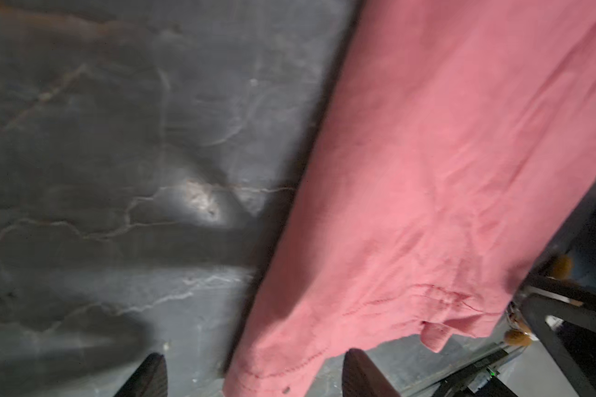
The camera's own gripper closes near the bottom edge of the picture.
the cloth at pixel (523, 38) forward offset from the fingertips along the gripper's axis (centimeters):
4.6
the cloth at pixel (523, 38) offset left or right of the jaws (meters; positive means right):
0.086
